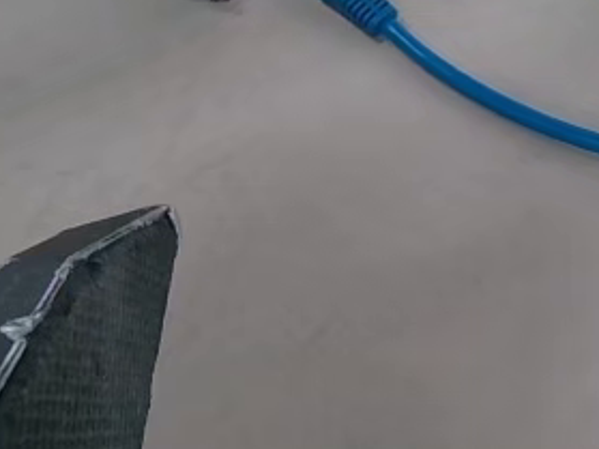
Operator: how far away is pixel (366, 359) from the camera in this shot
Use centimeters. A rough figure will do. Reply in plain English.
Robot: Roughly 16 cm.
Operator: Is pixel (164, 65) at less than 30 cm from the camera? Yes or no?
Robot: Yes.
Operator: Which is further off, pixel (432, 351) or pixel (247, 82)? Reply in plain English.
Robot: Pixel (247, 82) is more distant.
